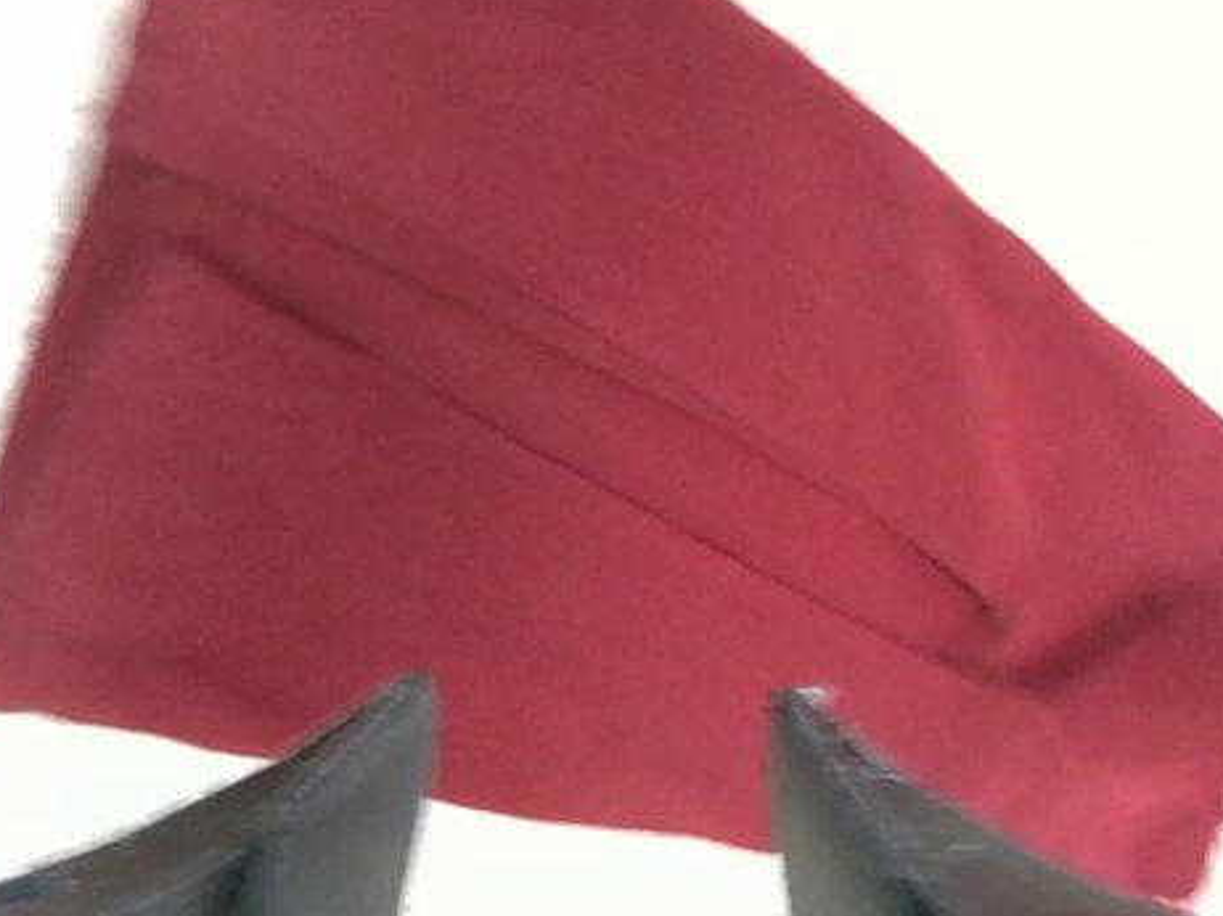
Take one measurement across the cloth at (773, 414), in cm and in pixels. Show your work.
Physical size: about 26.1 cm
Edge pixels: (692, 833), (838, 87)
Apparent size = sqrt((838 - 692)^2 + (833 - 87)^2) = 760 px
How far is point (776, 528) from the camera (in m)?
0.357
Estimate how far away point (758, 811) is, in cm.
41.0
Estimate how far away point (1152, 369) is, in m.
0.399
